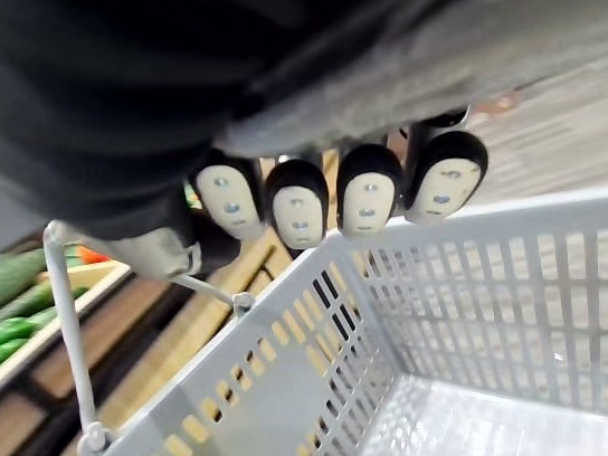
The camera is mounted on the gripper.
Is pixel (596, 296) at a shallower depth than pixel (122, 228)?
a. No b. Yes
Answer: a. No
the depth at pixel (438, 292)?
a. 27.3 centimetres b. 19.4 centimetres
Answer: a. 27.3 centimetres
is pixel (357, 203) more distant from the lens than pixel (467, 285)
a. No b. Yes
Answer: a. No
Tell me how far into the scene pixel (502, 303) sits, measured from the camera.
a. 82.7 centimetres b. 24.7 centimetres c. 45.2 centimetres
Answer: b. 24.7 centimetres
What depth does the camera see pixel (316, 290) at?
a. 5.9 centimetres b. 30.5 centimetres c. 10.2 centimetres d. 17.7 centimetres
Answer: b. 30.5 centimetres
